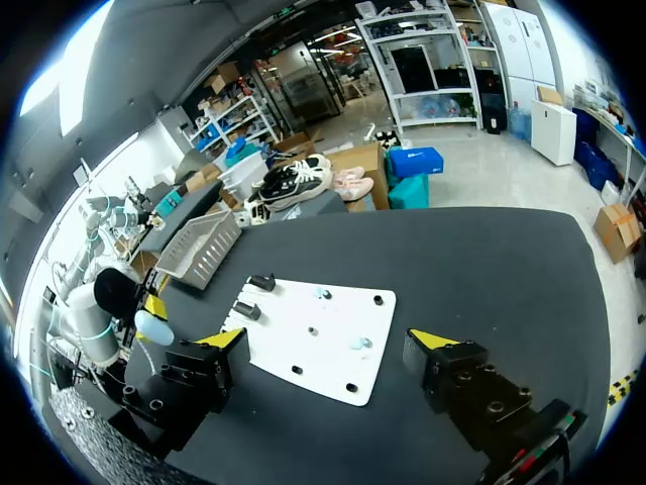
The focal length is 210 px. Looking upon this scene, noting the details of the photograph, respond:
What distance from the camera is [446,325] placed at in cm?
22.5

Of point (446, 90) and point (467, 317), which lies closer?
point (467, 317)

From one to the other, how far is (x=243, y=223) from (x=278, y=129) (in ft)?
9.572

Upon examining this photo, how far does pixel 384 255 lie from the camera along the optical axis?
340 mm

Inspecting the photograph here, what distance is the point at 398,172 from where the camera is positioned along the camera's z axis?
3.878 feet

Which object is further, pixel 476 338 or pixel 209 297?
pixel 209 297

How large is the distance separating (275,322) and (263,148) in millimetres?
3303

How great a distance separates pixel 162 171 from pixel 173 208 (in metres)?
3.194

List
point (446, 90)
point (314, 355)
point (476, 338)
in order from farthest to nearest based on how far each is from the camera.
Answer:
point (446, 90), point (314, 355), point (476, 338)

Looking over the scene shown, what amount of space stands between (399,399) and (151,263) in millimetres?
3297

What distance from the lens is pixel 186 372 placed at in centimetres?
5.6

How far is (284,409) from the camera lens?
229 millimetres

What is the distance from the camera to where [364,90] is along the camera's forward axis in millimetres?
4437

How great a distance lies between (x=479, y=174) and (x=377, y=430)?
199.2 cm

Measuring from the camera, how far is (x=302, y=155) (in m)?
2.387

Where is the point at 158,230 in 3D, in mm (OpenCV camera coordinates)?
(-1472, -200, 1430)

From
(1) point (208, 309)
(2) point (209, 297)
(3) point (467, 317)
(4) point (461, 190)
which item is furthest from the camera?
(4) point (461, 190)

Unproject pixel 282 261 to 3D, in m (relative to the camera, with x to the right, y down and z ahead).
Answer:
(-0.094, 0.015, 0.434)

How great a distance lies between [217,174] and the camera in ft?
6.817

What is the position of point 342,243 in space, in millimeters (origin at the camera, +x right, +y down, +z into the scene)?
(28, -20, 397)

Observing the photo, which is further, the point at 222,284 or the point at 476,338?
the point at 222,284

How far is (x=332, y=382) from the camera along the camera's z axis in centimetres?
23.0

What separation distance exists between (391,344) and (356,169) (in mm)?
919
